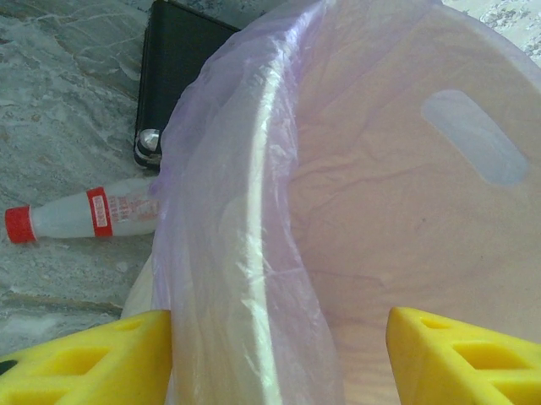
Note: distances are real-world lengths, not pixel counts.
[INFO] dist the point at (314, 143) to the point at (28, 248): 10.2 inches.
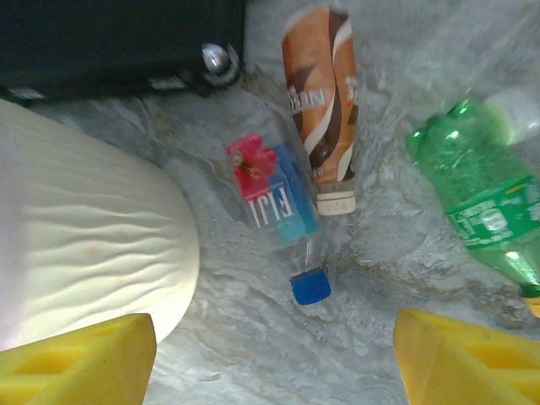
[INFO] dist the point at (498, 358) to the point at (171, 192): 11.2 inches.
